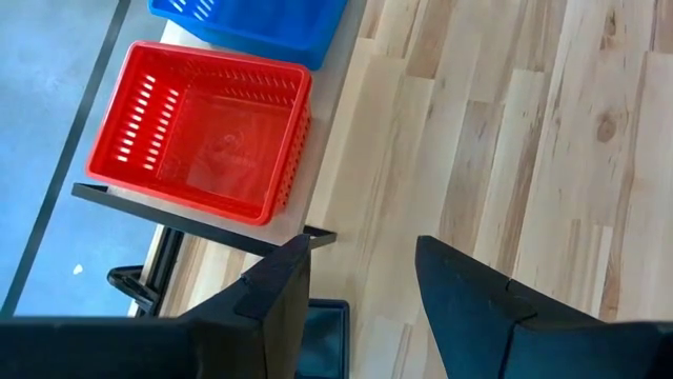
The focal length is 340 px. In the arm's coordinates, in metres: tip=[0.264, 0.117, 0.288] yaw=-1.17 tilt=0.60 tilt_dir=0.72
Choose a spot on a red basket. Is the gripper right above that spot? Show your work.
Red basket: at (200, 146)
Spot straight below the gripper: (403, 262)
Offset right in the image ≈ -0.172 m
Offset up in the image ≈ 0.101 m
Image right, in the arm's axes = (cos(yaw), sin(yaw)) = (cos(-1.17), sin(-1.17)) = (0.390, -0.921)
Image up, in the arm's axes = (-sin(yaw), cos(yaw)) = (0.921, 0.390)
Move = offset right × image right + offset up × image up = -0.172 × (0.390, -0.921) + 0.101 × (0.921, 0.390) = (0.026, 0.198) m
Target = tip + move = (0.264, 0.117) + (0.026, 0.198) = (0.290, 0.315) m
Length of the move = √(0.026² + 0.198²) = 0.200 m
Lined up (within 0.02 m)? 0.200 ≥ 0.02, so no
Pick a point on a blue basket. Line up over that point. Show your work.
Blue basket: at (263, 22)
Spot straight below the gripper: (403, 262)
Offset right in the image ≈ -0.119 m
Offset up in the image ≈ 0.225 m
Image right, in the arm's axes = (cos(yaw), sin(yaw)) = (cos(-1.17), sin(-1.17)) = (0.390, -0.921)
Image up, in the arm's axes = (-sin(yaw), cos(yaw)) = (0.921, 0.390)
Move = offset right × image right + offset up × image up = -0.119 × (0.390, -0.921) + 0.225 × (0.921, 0.390) = (0.161, 0.197) m
Target = tip + move = (0.264, 0.117) + (0.161, 0.197) = (0.425, 0.314) m
Length of the move = √(0.161² + 0.197²) = 0.254 m
Lined up before the move (within 0.02 m)? 0.254 ≥ 0.02, so no
